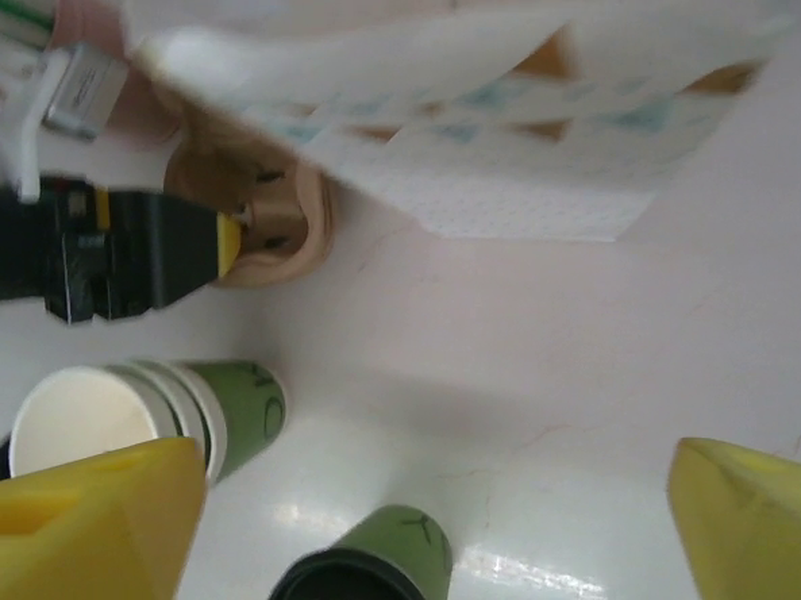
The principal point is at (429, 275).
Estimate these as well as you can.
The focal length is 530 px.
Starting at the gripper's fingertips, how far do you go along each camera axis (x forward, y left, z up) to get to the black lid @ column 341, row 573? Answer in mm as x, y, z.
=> [150, 42, -104]
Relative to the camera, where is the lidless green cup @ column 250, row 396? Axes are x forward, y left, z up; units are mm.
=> [320, 108, -73]
